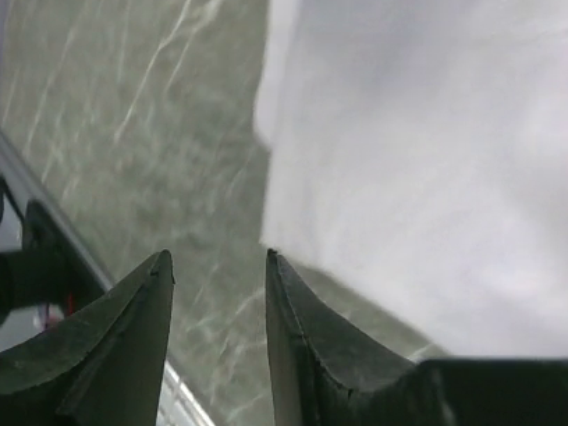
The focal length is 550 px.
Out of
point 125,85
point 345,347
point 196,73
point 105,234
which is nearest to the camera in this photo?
point 345,347

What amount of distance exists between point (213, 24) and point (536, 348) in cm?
27.8

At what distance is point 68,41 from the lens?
0.528 m

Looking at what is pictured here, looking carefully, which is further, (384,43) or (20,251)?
(20,251)

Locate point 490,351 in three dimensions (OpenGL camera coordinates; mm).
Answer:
(82, -55, -227)

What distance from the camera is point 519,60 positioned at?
0.674 ft

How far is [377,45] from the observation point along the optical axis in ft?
0.820

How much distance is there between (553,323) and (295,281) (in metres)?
0.137

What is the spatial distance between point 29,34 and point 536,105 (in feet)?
1.868

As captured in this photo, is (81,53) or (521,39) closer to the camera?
(521,39)

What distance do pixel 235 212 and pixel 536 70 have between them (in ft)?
0.713

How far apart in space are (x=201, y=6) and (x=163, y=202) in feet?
0.504

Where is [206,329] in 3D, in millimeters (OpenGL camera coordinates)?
(-58, -87, -409)

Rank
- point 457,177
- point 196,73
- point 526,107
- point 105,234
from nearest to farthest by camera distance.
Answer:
1. point 526,107
2. point 457,177
3. point 196,73
4. point 105,234

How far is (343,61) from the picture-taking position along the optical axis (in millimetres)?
264

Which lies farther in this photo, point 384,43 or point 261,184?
point 261,184

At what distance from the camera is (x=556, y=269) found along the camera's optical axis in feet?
0.688

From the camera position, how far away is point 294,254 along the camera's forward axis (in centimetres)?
29.7

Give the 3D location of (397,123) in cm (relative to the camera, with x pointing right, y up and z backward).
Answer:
(4.9, 3.9, -24.2)

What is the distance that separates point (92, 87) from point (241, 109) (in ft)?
0.699

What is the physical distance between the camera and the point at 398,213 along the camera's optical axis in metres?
0.246

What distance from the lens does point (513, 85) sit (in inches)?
8.15

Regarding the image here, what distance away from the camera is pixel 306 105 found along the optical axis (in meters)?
0.282
